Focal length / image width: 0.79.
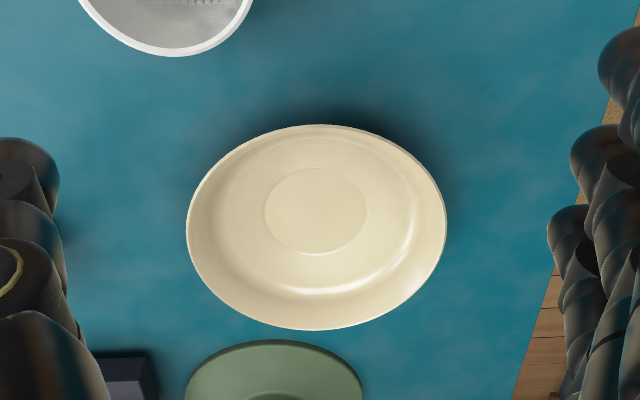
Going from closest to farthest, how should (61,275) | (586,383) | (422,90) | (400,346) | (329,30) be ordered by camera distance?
1. (586,383)
2. (61,275)
3. (329,30)
4. (422,90)
5. (400,346)

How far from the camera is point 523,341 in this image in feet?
1.755

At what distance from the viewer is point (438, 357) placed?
0.544 meters

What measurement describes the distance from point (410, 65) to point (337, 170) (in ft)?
0.316

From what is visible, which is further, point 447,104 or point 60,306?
point 447,104

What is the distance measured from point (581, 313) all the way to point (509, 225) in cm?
32.4

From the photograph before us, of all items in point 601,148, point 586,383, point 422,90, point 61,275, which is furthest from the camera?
point 422,90

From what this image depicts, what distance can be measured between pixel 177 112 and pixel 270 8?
0.339 ft

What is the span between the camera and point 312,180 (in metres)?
0.404

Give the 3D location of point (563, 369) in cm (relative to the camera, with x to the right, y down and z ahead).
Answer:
(86.7, 60.4, 180.4)

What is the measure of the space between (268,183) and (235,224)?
4.7 cm

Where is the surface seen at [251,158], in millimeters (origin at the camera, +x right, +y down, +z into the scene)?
(-51, -31, 380)

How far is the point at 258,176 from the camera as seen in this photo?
39.4cm

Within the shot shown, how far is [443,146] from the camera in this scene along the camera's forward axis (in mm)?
400

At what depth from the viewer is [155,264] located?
0.456 metres

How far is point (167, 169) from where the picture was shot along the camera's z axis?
40.2 cm

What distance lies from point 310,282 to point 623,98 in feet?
1.156

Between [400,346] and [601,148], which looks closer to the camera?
[601,148]

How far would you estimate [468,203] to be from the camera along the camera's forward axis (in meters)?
0.432

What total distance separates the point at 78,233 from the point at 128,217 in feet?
0.158

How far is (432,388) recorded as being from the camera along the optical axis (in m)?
0.575

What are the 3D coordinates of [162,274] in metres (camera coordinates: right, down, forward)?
(-0.144, 0.068, 0.463)

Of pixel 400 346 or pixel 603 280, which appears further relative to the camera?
pixel 400 346
